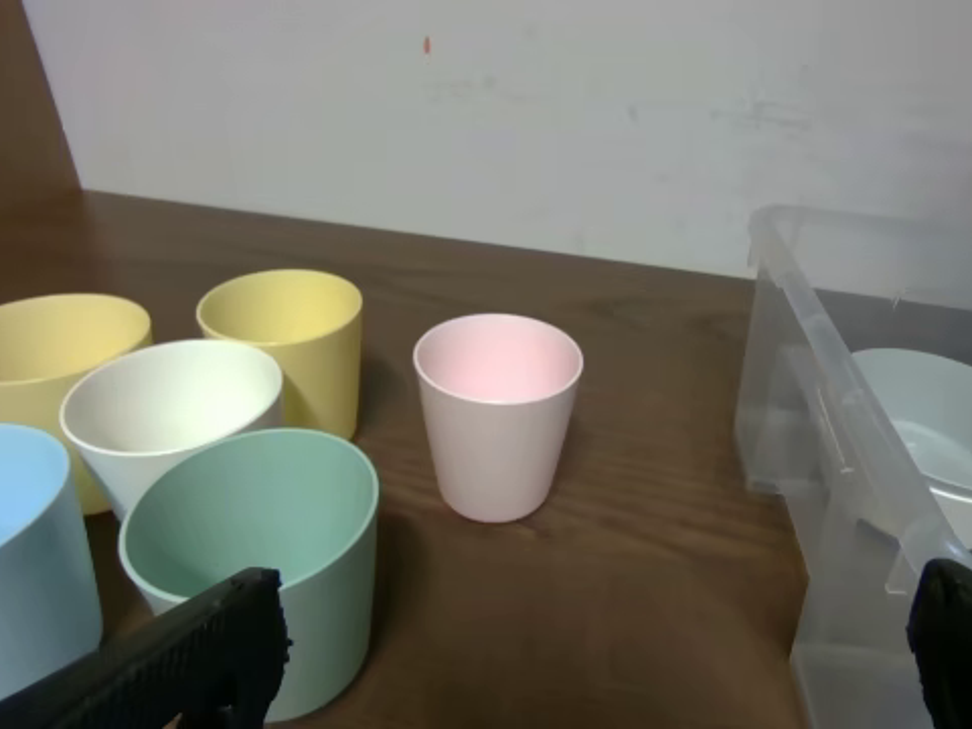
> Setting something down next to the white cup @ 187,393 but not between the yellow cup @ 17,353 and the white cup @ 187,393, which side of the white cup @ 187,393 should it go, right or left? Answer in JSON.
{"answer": "right"}
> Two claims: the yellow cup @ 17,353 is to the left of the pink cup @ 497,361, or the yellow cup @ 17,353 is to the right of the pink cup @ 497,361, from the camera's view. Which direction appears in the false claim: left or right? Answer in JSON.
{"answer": "right"}
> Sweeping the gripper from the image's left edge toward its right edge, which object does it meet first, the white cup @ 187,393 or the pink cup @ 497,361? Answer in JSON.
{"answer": "the white cup"}
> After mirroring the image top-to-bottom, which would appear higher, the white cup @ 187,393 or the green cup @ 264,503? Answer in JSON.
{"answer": "the green cup"}
